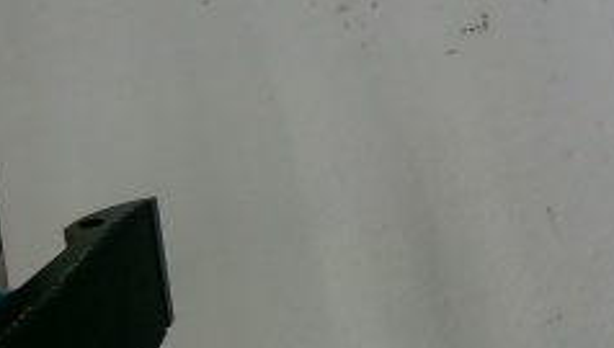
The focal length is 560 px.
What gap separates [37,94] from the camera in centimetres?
29.2

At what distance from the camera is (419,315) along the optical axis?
22.9 centimetres

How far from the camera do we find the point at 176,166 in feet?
0.878

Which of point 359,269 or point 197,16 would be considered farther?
point 197,16

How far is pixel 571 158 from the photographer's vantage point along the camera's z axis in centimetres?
23.4

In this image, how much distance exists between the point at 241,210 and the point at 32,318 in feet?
0.619

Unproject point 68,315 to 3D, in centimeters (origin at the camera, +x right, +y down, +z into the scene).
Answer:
(-3.0, 1.8, 7.4)

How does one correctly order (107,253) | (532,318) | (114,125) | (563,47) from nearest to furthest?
(107,253) < (532,318) < (563,47) < (114,125)

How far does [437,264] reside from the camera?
23.3cm

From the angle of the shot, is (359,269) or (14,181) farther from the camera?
(14,181)

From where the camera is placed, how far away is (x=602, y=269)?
220mm

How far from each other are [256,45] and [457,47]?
96 mm

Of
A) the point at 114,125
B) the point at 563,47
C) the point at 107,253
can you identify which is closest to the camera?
the point at 107,253

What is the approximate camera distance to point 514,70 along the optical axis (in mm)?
249

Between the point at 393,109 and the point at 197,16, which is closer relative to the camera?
the point at 393,109

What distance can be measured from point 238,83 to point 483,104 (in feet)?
0.378

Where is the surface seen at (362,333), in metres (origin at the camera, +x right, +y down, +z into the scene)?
(0.023, 0.067, 0.232)

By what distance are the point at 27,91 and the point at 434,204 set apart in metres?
0.207

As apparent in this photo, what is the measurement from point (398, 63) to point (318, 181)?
67 millimetres

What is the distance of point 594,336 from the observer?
214 millimetres

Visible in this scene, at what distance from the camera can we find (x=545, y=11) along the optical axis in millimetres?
254

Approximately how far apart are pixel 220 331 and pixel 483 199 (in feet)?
0.414

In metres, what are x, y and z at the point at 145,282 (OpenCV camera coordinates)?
(-0.026, 0.018, 0.096)
